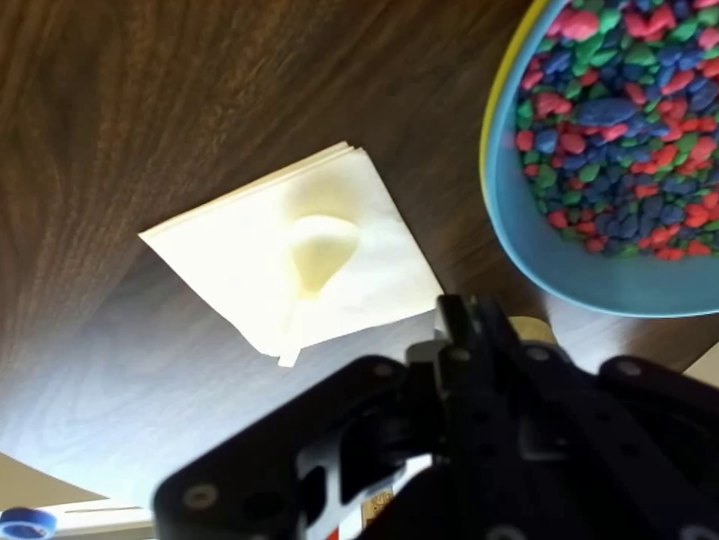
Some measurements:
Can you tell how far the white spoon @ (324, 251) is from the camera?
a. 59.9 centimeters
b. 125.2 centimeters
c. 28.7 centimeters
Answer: c
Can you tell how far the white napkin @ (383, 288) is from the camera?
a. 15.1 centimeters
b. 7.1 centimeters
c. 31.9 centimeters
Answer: c
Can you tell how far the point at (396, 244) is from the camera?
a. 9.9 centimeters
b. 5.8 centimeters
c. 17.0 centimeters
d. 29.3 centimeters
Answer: d
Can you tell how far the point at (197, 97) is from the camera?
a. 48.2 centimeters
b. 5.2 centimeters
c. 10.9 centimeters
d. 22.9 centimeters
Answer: d
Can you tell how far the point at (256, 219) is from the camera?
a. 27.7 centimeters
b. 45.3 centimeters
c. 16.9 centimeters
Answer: a
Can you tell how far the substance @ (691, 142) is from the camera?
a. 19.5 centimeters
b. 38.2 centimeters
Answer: a
